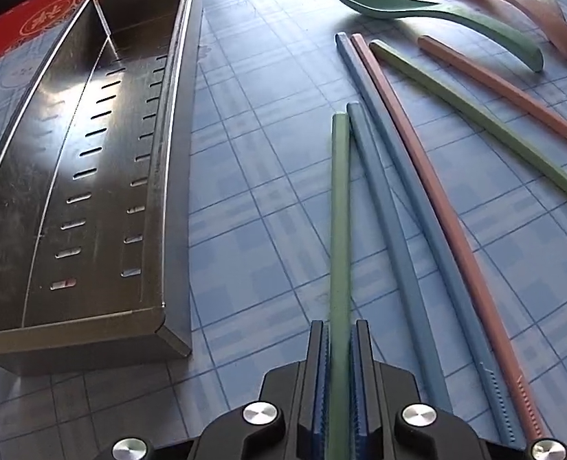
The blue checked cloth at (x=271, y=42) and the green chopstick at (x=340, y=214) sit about 14 cm from each other.
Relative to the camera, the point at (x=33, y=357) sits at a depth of 12 cm.
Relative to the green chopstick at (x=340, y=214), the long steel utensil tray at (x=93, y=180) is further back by 4 cm.
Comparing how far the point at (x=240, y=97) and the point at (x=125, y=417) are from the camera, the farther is the point at (x=240, y=97).
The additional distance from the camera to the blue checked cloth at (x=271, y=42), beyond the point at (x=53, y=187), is 4 cm.
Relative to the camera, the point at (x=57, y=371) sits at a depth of 14 cm.
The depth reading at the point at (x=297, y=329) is 14 cm.
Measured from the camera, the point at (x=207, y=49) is 25 cm away.
